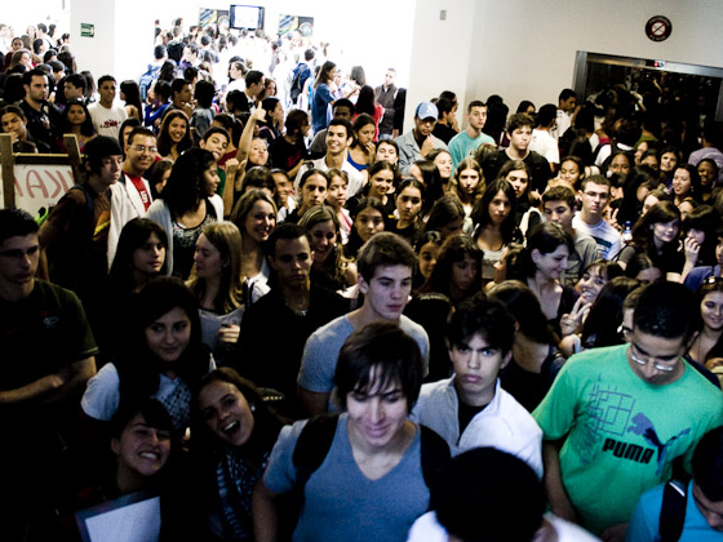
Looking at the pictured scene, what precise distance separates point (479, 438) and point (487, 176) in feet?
18.4

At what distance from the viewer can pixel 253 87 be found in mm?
11866

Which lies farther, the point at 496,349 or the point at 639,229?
the point at 639,229

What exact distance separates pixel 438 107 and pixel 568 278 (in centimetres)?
542

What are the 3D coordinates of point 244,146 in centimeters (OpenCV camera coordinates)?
(-103, -110, 709)

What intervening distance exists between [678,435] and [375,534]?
114 cm

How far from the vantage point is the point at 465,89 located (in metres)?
12.1

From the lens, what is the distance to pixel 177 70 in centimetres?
1461

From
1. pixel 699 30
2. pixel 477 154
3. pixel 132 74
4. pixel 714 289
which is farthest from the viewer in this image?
pixel 132 74

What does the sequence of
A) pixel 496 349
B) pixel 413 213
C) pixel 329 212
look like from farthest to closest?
pixel 413 213, pixel 329 212, pixel 496 349

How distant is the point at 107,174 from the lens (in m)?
4.95

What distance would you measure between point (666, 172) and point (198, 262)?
570 cm

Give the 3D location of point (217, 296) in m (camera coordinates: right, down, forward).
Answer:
(-0.75, 0.13, 4.23)

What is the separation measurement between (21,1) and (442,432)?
77.3 feet

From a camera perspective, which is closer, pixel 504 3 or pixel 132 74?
pixel 504 3

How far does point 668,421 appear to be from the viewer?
8.80 feet

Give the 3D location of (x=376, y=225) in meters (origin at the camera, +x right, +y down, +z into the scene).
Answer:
(0.10, -0.31, 5.41)

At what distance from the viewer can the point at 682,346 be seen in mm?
2688

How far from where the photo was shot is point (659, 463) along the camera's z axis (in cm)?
271

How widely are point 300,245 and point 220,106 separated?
1033 centimetres

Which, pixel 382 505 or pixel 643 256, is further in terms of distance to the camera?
pixel 643 256

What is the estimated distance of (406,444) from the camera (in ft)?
7.50

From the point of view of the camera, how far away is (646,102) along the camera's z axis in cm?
1266
